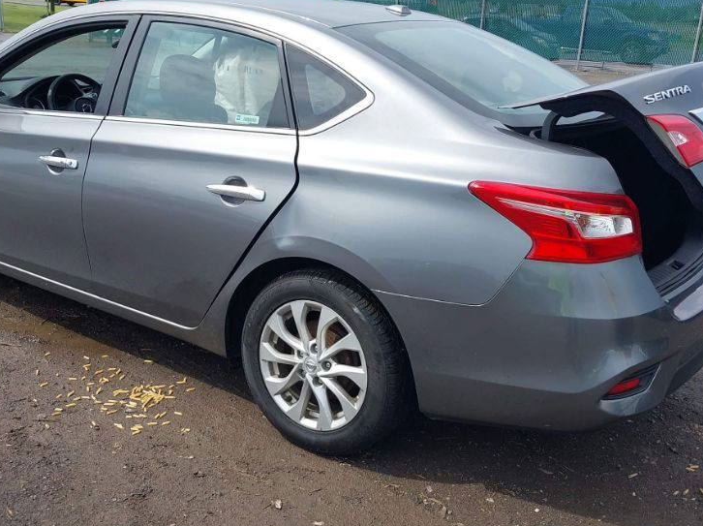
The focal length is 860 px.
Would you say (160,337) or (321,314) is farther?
(160,337)

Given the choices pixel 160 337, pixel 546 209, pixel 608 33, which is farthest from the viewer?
pixel 608 33

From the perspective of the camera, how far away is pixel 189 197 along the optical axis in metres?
3.54

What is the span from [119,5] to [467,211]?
86.7 inches

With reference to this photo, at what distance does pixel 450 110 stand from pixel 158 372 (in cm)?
196

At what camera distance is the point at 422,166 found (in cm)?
301

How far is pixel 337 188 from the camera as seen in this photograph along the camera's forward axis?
317 centimetres

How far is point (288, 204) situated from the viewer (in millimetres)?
3268

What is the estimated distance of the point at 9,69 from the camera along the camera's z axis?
4.50 metres

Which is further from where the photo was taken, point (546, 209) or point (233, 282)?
point (233, 282)

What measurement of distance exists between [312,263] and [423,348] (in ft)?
1.82

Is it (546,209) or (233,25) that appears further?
(233,25)

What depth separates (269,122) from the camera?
345 centimetres

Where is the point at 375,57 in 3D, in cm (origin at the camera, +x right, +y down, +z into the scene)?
(9, -80, 335)

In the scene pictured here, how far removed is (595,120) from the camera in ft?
10.4

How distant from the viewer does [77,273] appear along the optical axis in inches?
160

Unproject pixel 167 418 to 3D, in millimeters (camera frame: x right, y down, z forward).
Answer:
(-796, 672, 3687)

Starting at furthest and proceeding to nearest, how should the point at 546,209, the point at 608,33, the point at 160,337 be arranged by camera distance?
the point at 608,33
the point at 160,337
the point at 546,209

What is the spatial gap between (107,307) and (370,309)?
1.53m

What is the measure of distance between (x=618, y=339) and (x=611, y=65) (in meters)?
19.8

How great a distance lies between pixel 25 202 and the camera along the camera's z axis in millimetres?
4177

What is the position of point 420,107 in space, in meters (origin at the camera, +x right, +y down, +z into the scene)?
(0.25, -0.57, 3.14)

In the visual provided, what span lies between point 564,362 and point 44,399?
7.48 ft
